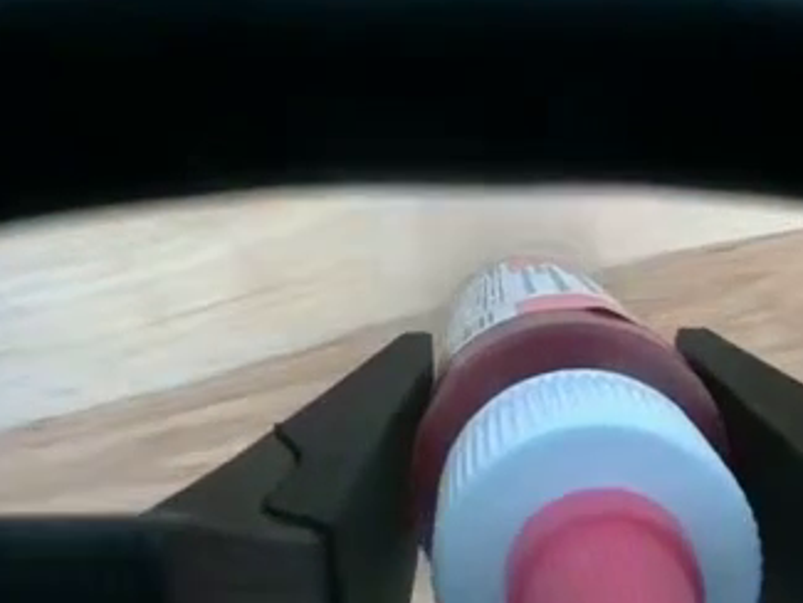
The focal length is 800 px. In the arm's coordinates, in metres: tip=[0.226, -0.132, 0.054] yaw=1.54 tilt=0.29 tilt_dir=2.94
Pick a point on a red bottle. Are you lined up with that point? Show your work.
Red bottle: at (557, 428)
Going straight down, the gripper lands at: (563, 372)
Gap right in the picture ≈ -0.006 m
Gap up in the picture ≈ 0.005 m (measured parallel to the ground, though from here the point appears below the landing spot)
Picture right, in the arm's axes = (cos(yaw), sin(yaw)) = (cos(1.54), sin(1.54)) = (0.031, 1.000)
Picture up, in the arm's axes = (-sin(yaw), cos(yaw)) = (-1.000, 0.031)
Move = gap right × picture right + gap up × picture up = -0.006 × (0.031, 1.000) + 0.005 × (-1.000, 0.031) = (-0.005, -0.006) m
New position = tip + move = (0.226, -0.132) + (-0.005, -0.006) = (0.221, -0.138) m
Length of the move = √((-0.005)² + (-0.006)²) = 0.008 m
Lined up (within 0.02 m)? 0.008 < 0.02, so yes
